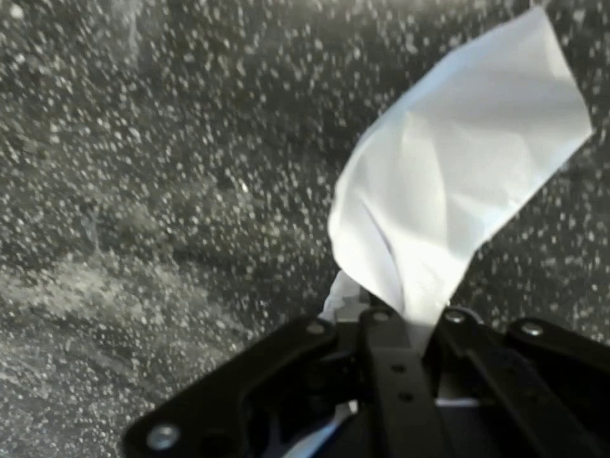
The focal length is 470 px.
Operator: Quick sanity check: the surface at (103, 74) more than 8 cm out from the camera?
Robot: Yes.
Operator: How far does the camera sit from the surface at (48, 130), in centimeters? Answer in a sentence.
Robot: I'd say 18.6 cm.
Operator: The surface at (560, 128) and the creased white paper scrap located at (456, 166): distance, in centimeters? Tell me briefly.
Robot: Close to 2.9 cm.
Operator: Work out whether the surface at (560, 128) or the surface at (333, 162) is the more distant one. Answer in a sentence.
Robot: The surface at (333, 162) is deeper.
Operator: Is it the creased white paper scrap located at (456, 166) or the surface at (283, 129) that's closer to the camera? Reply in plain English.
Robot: The creased white paper scrap located at (456, 166), by the look of it.
